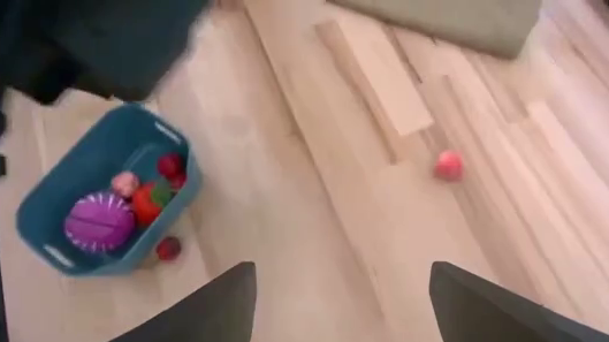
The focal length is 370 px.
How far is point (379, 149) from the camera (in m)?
0.391
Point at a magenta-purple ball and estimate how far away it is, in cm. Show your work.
Pixel: (100, 220)
Edges: (83, 249), (118, 196)
Span in the image = sqrt((118 - 83)^2 + (249 - 196)^2) = 64 px
Actual span: about 5.6 cm
Distance = focal length * actual span / span in the image = 370 * 5.6 / 64 = 32.4 cm
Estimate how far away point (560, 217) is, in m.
0.358
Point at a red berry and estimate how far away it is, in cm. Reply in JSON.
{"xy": [169, 247], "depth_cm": 35.2}
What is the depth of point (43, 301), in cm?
36.0
